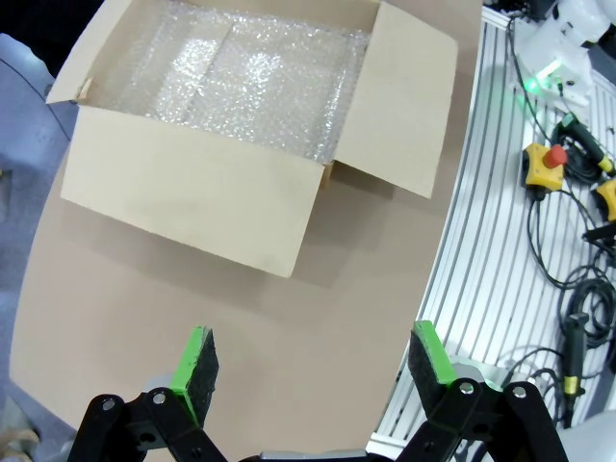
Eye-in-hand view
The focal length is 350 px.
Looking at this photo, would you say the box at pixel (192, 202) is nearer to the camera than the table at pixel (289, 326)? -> Yes
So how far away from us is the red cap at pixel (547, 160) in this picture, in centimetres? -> The camera is separated from the red cap at pixel (547, 160) by 55.1 centimetres.
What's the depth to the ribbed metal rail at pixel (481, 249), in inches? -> Along the camera's viewing axis, the ribbed metal rail at pixel (481, 249) is 23.6 inches out.
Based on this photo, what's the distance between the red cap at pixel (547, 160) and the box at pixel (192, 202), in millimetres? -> The vector from the red cap at pixel (547, 160) to the box at pixel (192, 202) has a length of 625 millimetres.
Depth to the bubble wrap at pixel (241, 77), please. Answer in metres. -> The distance between the lens and the bubble wrap at pixel (241, 77) is 0.472 metres.
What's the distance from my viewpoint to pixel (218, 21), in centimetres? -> From where the picture was taken, pixel (218, 21) is about 48.0 centimetres away.
